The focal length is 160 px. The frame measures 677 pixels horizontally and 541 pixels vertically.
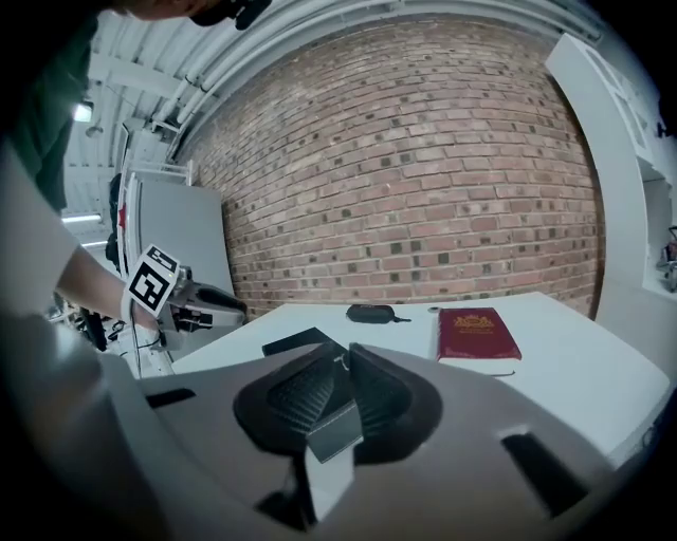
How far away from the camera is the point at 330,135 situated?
2.017 feet

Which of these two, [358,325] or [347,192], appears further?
[347,192]

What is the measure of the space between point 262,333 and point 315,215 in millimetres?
542

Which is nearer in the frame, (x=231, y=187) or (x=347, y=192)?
(x=347, y=192)

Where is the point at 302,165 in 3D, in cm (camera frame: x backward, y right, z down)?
(-68.8, -19.4, -48.7)

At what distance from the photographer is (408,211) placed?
1.863 ft

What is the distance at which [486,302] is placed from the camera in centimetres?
47.0

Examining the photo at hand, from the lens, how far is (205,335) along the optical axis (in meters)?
0.69

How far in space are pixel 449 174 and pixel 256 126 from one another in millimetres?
1129

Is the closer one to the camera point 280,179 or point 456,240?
point 456,240

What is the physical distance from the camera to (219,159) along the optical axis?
90.9cm

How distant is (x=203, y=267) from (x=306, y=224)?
642 millimetres

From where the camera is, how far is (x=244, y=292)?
3.189 ft

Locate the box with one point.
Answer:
(302,341)

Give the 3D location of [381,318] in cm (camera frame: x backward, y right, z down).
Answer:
(-48.2, 12.5, 16.9)

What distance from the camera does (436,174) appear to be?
19.92 inches

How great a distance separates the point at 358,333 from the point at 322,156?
0.75m

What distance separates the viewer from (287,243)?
2.571 feet
